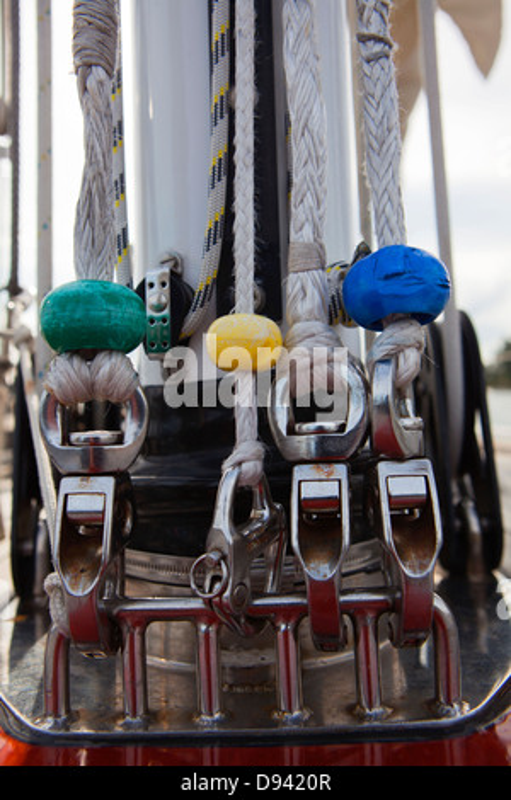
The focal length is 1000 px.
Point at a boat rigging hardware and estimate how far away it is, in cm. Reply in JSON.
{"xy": [322, 545], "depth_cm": 43.4}
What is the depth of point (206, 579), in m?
0.43
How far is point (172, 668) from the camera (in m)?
0.53
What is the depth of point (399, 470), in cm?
44.1
